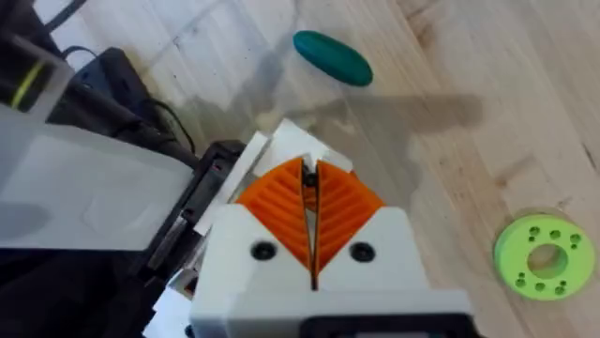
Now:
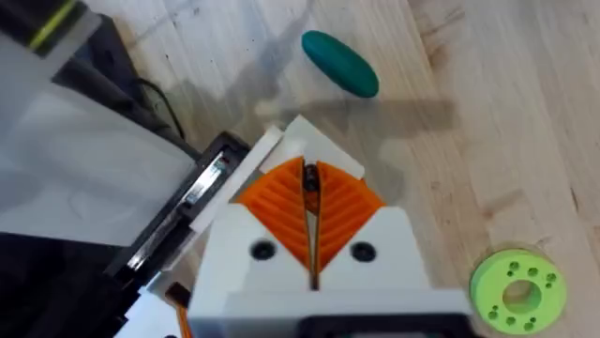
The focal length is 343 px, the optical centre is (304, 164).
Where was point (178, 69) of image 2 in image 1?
[186, 87]
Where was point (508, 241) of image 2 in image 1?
[526, 207]
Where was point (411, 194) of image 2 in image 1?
[420, 173]
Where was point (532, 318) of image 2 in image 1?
[562, 282]
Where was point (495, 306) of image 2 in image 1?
[521, 273]
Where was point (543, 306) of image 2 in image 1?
[571, 268]
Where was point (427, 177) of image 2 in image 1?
[433, 154]
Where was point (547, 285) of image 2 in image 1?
[573, 247]
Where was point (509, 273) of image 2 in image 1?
[531, 239]
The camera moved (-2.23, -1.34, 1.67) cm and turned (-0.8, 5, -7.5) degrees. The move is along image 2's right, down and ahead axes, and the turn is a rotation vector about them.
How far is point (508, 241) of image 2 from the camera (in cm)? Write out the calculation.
Same point in image 1: (526, 207)
Lens distortion: small
Corrected for the turn = (526, 207) rotated by (0.8, -5, 7.5) degrees = (479, 225)
Shift in x = 479 − 508 = -29 px
Pixels from centre = 479 − 304 = 175 px
Depth = (focal length × move right − pixels from centre × move ahead) / shift = (343 × (-2.23) − 175 × 1.67) / (-29) = (-764.89 − 292.25) / (-29) = -1057.14 / (-29) = 36.5 cm
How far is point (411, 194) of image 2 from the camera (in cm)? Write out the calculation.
Same point in image 1: (420, 173)
Lens distortion: small
Corrected for the turn = (420, 173) rotated by (0.8, -5, 7.5) degrees = (386, 181)
Shift in x = 386 − 411 = -25 px
Pixels from centre = 386 − 304 = 82 px
Depth = (focal length × move right − pixels from centre × move ahead) / shift = (343 × (-2.23) − 82 × 1.67) / (-25) = (-764.89 − 136.94) / (-25) = -901.83 / (-25) = 36.1 cm
